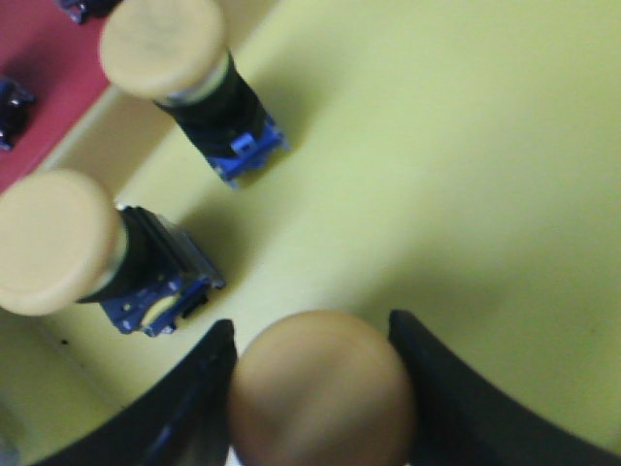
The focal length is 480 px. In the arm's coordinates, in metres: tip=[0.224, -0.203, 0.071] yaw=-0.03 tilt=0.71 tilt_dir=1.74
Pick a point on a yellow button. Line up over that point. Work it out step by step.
Yellow button: at (325, 382)
Going straight down, the gripper lands at: (319, 353)
Offset right in the picture ≈ 0.005 m
Offset up in the picture ≈ -0.007 m
Picture right, in the arm's axes = (cos(yaw), sin(yaw)) = (cos(-0.03), sin(-0.03)) = (1.000, -0.030)
Picture up, in the arm's axes = (-sin(yaw), cos(yaw)) = (0.030, 1.000)
Move = offset right * picture right + offset up * picture up = 0.005 * (1.000, -0.030) + (-0.007) * (0.030, 1.000) = (0.005, -0.007) m
New position = tip + move = (0.224, -0.203) + (0.005, -0.007) = (0.229, -0.210) m
Length of the move = sqrt(0.005^2 + (-0.007)^2) = 0.009 m
Lined up before moving (within 0.02 m)? 0.009 < 0.02, so yes
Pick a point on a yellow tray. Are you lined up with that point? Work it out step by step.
Yellow tray: at (446, 164)
Going straight down, the gripper lands at: (319, 353)
Offset right in the picture ≈ 0.042 m
Offset up in the picture ≈ 0.073 m
Picture right, in the arm's axes = (cos(yaw), sin(yaw)) = (cos(-0.03), sin(-0.03)) = (1.000, -0.030)
Picture up, in the arm's axes = (-sin(yaw), cos(yaw)) = (0.030, 1.000)
Move = offset right * picture right + offset up * picture up = 0.042 * (1.000, -0.030) + 0.073 * (0.030, 1.000) = (0.044, 0.072) m
New position = tip + move = (0.224, -0.203) + (0.044, 0.072) = (0.268, -0.131) m
Length of the move = sqrt(0.044^2 + 0.072^2) = 0.084 m
Lined up (within 0.02 m)? 0.084 >= 0.02, so no
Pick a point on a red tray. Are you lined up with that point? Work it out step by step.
Red tray: at (44, 64)
Going straight down, the gripper lands at: (319, 353)
Offset right in the picture ≈ -0.142 m
Offset up in the picture ≈ 0.144 m
Picture right, in the arm's axes = (cos(yaw), sin(yaw)) = (cos(-0.03), sin(-0.03)) = (1.000, -0.030)
Picture up, in the arm's axes = (-sin(yaw), cos(yaw)) = (0.030, 1.000)
Move = offset right * picture right + offset up * picture up = -0.142 * (1.000, -0.030) + 0.144 * (0.030, 1.000) = (-0.138, 0.148) m
New position = tip + move = (0.224, -0.203) + (-0.138, 0.148) = (0.086, -0.055) m
Length of the move = sqrt((-0.138)^2 + 0.148^2) = 0.202 m
Lined up (within 0.02 m)? 0.202 >= 0.02, so no
